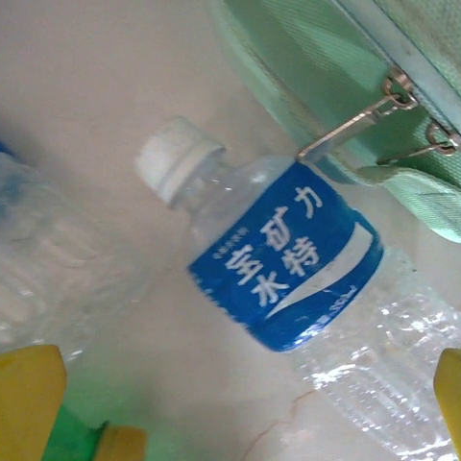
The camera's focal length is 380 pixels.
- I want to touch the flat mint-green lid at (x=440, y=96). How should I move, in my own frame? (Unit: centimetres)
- 4.8 cm to the right, then 6.0 cm up, then 3.2 cm forward.
